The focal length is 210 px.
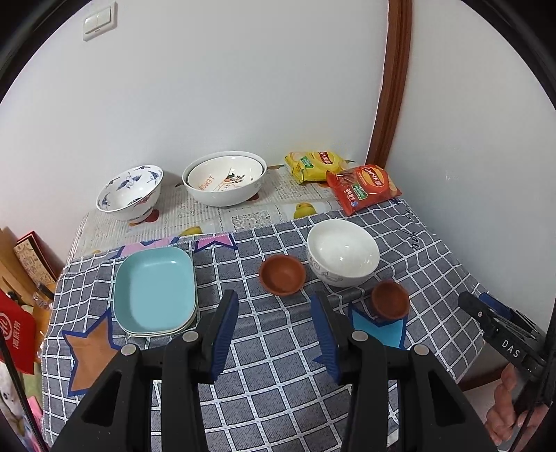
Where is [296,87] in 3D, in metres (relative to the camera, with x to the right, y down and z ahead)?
(0.058, -0.411, 0.459)

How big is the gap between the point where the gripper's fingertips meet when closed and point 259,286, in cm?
21.3

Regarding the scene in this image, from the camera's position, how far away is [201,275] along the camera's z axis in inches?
13.49

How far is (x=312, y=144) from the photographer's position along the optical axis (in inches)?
23.80

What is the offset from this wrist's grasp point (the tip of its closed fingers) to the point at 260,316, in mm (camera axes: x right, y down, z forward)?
(-19, 69, 154)

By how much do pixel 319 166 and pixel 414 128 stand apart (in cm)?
35.9

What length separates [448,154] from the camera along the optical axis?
0.411 m

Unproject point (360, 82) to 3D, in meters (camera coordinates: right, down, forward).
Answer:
(0.263, -0.489, 0.479)

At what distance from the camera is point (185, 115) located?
1.396ft

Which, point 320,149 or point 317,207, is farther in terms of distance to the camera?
point 320,149

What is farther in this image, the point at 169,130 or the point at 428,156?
the point at 428,156

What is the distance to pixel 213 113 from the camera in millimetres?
448

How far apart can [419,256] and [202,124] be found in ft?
1.937

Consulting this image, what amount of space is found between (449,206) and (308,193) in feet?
1.400

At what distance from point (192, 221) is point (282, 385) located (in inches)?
14.06

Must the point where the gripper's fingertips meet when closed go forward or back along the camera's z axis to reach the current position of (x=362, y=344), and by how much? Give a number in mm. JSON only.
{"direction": "back", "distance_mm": 59}

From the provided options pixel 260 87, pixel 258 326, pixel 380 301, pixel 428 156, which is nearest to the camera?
pixel 258 326

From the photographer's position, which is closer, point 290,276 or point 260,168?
point 290,276

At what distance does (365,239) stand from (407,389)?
32.0 centimetres

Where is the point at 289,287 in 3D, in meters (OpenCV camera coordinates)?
(0.024, 0.070, 0.326)

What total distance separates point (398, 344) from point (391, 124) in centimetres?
65.8

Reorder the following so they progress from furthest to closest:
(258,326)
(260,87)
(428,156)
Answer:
(428,156) → (260,87) → (258,326)

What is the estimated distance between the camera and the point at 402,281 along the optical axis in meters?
0.341

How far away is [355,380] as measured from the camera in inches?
2.46

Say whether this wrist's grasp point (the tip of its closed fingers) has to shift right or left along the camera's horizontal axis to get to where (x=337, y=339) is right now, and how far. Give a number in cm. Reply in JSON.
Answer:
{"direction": "right", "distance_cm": 2.5}

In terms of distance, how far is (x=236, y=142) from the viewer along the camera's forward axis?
0.526 m

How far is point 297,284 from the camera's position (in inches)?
12.51
